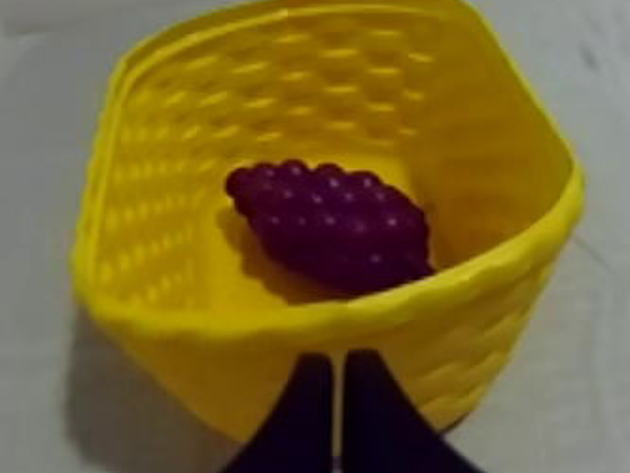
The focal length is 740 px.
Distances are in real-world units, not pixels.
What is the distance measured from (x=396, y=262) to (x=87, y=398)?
6.71 inches

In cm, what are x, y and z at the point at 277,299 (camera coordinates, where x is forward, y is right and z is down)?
(38.3, -2.0, 3.3)

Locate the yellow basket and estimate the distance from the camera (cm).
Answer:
(496, 301), 23.9 cm

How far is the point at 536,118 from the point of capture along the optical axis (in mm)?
299

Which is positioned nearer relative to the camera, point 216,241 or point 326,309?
point 326,309

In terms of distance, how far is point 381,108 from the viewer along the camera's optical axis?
43.2cm

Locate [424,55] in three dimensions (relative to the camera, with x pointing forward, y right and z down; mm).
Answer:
(403, 62, -102)

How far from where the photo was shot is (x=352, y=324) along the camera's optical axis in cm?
22.2

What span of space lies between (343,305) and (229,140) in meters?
0.231

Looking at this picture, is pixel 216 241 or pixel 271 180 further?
pixel 216 241

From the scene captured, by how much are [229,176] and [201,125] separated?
0.125ft

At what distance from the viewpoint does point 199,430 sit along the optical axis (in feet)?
1.093

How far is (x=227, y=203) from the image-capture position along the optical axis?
0.437 m

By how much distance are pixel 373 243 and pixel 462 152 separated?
0.082m

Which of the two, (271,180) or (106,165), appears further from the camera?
(271,180)

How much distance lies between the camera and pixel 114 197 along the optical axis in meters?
0.324

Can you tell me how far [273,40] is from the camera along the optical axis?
406 millimetres

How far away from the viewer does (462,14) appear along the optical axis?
0.368 metres
